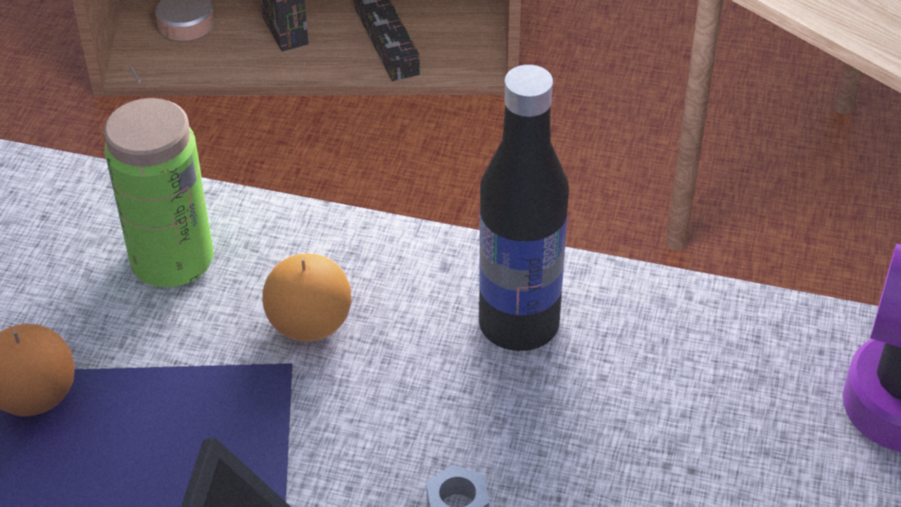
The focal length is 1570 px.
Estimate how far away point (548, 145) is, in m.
1.02
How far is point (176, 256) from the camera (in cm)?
115.6
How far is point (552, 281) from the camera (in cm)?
109.8
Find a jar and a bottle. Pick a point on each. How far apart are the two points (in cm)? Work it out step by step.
Jar: pixel (158, 191), depth ≈ 110.6 cm
Bottle: pixel (523, 221), depth ≈ 104.3 cm
Offset in the image plane ≈ 25.4 cm
Depth offset = 110.6 - 104.3 = 6.3 cm
Straight-line distance = sqrt(offset in the image plane^2 + depth offset^2) = sqrt(25.4^2 + 6.3^2) = 26.2 cm
